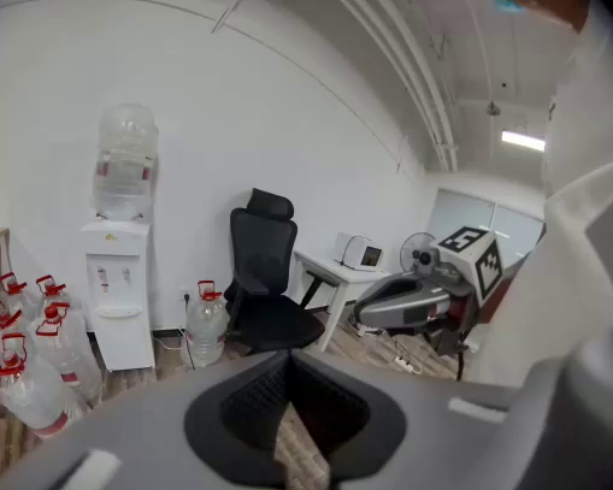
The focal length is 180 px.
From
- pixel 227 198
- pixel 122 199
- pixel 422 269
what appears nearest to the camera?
pixel 422 269

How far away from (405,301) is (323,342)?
1330mm

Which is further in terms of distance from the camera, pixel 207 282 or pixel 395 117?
pixel 395 117

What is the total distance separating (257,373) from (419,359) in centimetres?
243.2

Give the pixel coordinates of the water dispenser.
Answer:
(118, 296)

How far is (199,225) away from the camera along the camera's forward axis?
39.76 inches

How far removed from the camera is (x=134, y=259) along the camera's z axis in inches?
23.09

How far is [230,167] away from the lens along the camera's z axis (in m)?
1.048

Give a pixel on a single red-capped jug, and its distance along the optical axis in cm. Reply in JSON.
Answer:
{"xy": [208, 325], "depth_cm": 87.7}

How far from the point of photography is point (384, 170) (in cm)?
217.2

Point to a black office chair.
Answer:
(264, 283)

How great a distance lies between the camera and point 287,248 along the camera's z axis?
1.337m

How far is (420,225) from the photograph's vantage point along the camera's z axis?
3389mm

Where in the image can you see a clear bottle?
[125,163]

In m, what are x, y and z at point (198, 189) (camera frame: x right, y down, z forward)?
(-0.633, -0.345, 0.953)

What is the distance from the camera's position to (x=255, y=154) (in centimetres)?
113.3

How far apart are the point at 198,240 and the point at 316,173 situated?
105.9 centimetres

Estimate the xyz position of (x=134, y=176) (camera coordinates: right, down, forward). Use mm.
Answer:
(-702, -312, 546)

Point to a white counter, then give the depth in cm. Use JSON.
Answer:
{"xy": [335, 273], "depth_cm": 124.1}

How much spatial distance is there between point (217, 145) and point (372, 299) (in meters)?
1.176

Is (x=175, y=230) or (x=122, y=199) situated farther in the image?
(x=175, y=230)

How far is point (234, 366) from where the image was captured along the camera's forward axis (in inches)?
2.95
